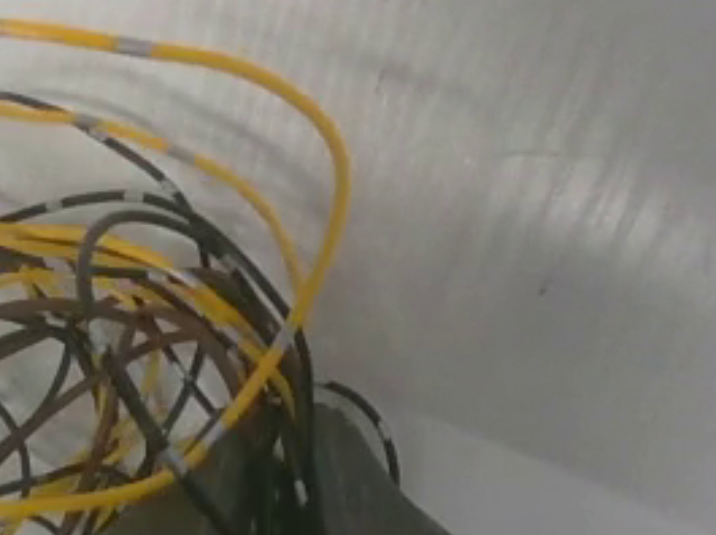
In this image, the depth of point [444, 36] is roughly 15.2 centimetres.
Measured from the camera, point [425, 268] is 15.5 centimetres away.
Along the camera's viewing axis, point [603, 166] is 14.6 centimetres out.
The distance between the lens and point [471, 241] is 15.3 centimetres.
